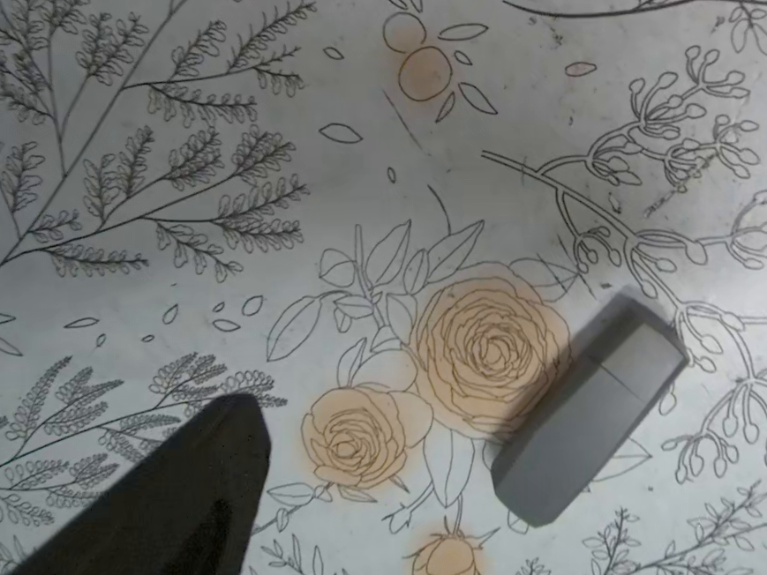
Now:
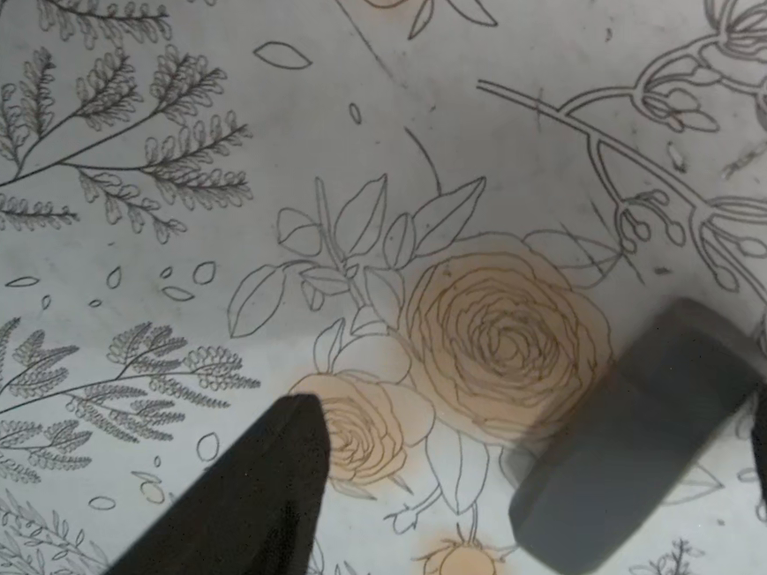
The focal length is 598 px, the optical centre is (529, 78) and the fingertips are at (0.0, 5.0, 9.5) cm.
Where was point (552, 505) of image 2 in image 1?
[527, 474]
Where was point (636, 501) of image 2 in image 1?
[589, 464]
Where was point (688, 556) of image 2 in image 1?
[627, 523]
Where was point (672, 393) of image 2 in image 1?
[619, 376]
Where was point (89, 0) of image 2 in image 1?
[193, 91]
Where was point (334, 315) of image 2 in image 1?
[358, 335]
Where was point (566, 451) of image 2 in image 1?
[537, 429]
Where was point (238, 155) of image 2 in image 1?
[296, 208]
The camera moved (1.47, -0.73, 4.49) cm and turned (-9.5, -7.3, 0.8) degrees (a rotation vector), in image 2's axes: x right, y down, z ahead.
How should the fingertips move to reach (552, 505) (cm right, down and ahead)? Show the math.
Same point in image 1: (527, 474)
Lens distortion: small
With the camera's turn undone = (527, 474) rotated by (9.5, 7.3, -0.8) degrees = (605, 346)
Parallax in y = 346 - 505 = -159 px
Pixels from centre = 346 - 78 = 268 px
Depth = (focal length * move down - pixels from centre * move ahead) / parallax = (598 * (-0.73) - 268 * 4.49) / (-159) = (-436.54 - 1203.32) / (-159) = -1639.86 / (-159) = 10.3 cm
Right of the camera ≈ 0.4 cm
Down from the camera ≈ 6.9 cm
Offset = (right, down, depth) - fingertips = (0.4, 6.9, 10.3) - (0.0, 5.0, 9.5) = (0.4, 1.9, 0.8) cm
Between the fingers? no
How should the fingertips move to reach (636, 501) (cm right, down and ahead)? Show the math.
Same point in image 1: (589, 464)
Lens distortion: small
With the camera's turn undone = (589, 464) rotated by (9.5, 7.3, -0.8) degrees = (663, 341)
Parallax in y = 341 - 501 = -160 px
Pixels from centre = 341 - 78 = 263 px
Depth = (focal length * move down - pixels from centre * move ahead) / parallax = (598 * (-0.73) - 263 * 4.49) / (-160) = (-436.54 - 1180.87) / (-160) = -1617.41 / (-160) = 10.1 cm
Right of the camera ≈ 1.8 cm
Down from the camera ≈ 6.7 cm
Offset = (right, down, depth) - fingertips = (1.8, 6.7, 10.1) - (0.0, 5.0, 9.5) = (1.8, 1.7, 0.6) cm
Between the fingers? maybe
